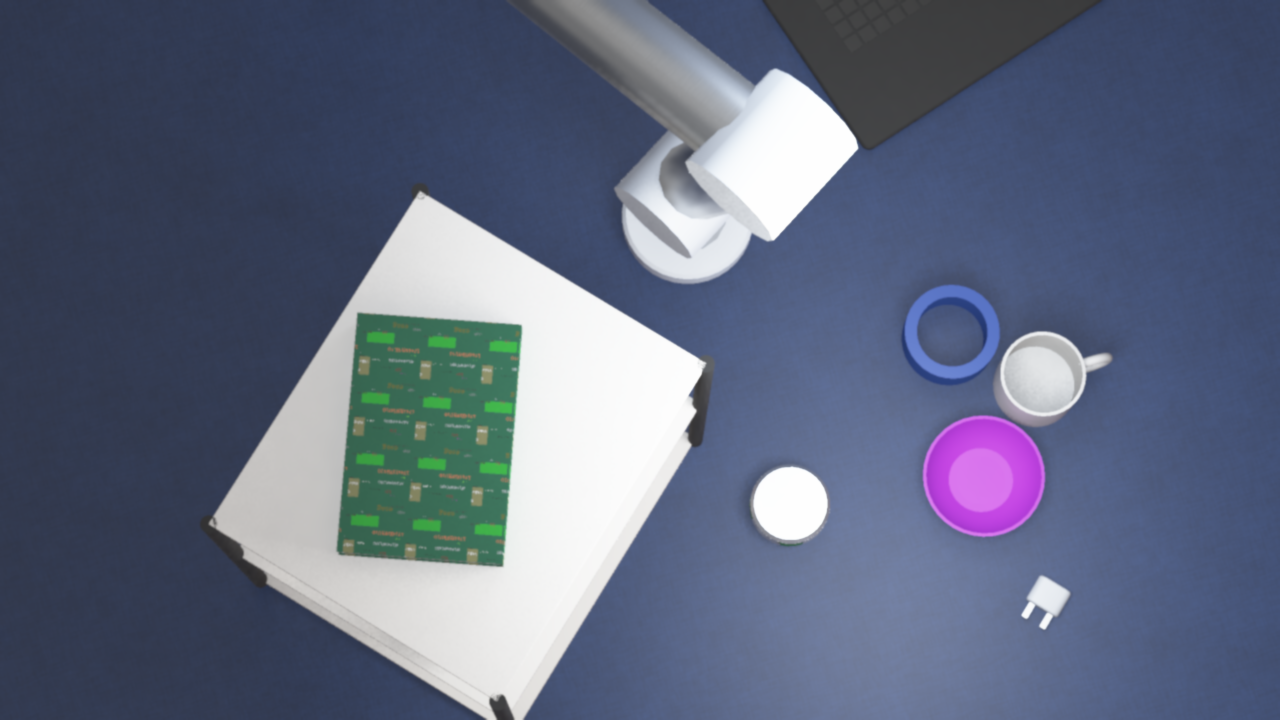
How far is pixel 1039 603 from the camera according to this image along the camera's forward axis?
3903mm

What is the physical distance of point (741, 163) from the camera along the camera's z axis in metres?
3.334

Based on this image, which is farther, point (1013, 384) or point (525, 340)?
point (1013, 384)

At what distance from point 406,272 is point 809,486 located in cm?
63.5

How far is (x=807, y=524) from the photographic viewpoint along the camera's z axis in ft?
12.779

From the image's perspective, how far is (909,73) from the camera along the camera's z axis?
4.000m

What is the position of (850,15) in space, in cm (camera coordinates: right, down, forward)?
(23.1, -37.8, 401.1)

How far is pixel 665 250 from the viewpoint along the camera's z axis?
12.936 feet

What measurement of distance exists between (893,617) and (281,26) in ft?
3.051

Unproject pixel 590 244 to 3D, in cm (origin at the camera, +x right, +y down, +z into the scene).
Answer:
(-5.4, -12.6, 397.9)

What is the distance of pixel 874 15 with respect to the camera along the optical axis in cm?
401.0

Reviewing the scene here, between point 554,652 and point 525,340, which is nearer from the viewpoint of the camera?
point 525,340

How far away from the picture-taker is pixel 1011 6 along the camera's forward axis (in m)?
4.013

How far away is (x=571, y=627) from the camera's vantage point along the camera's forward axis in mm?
3898

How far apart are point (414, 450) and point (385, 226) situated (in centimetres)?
62.3

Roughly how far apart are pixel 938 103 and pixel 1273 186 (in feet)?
1.236
